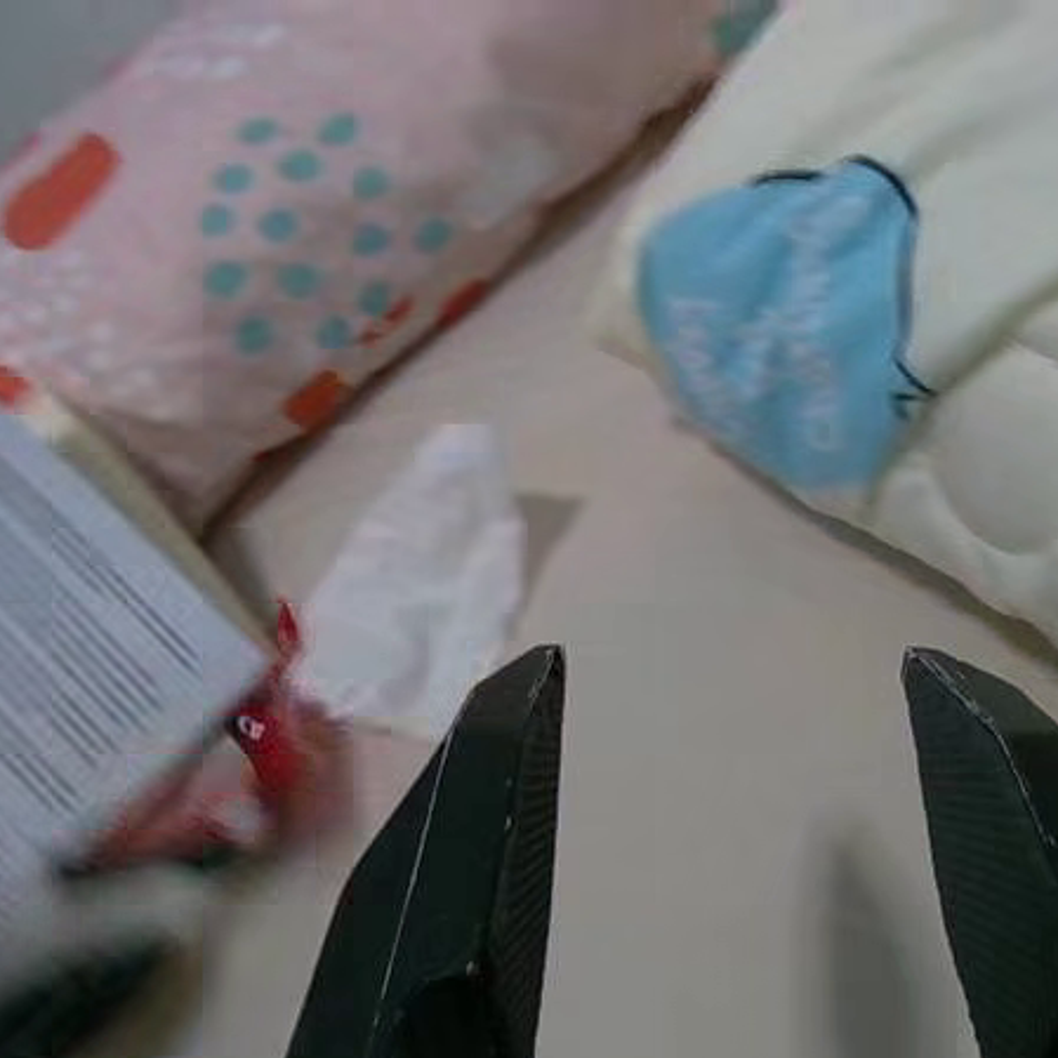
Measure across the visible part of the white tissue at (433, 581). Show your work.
True size ≈ 9.7 cm
Edges: (349, 717), (504, 469)
Size in the image = sqrt((504 - 349)^2 + (717 - 469)^2) = 292 px
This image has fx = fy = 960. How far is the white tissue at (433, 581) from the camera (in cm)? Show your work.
Distance from the camera = focal length * true size / size in the image = 960 * 9.7 / 292 = 31.9 cm
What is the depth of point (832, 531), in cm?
25.4
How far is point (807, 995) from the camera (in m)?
0.18
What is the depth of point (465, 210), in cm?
40.5
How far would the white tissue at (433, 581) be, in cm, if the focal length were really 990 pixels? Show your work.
Distance from the camera = focal length * true size / size in the image = 990 * 9.7 / 292 = 32.9 cm
